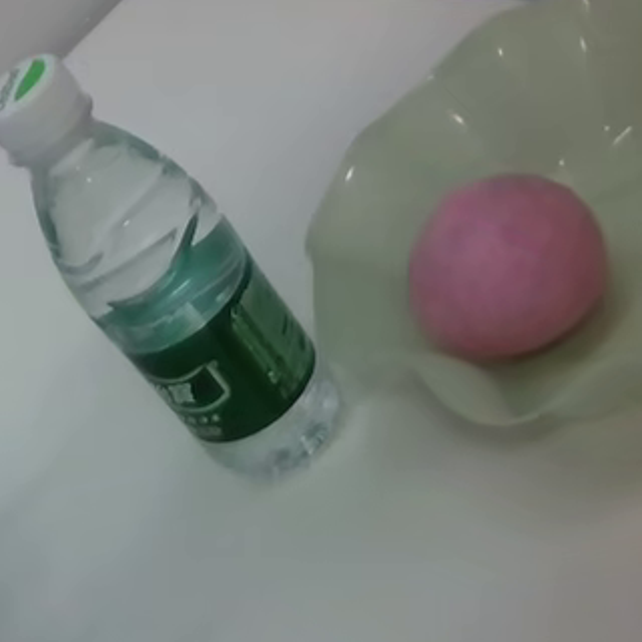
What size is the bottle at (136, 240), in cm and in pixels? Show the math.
True span ≈ 17.8 cm
Edge pixels: (6, 73), (308, 461)
Span in the image = √((308 - 6)² + (461 - 73)²) = 492 px
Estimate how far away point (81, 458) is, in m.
0.546
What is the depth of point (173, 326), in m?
0.409
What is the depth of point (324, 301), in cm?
42.7
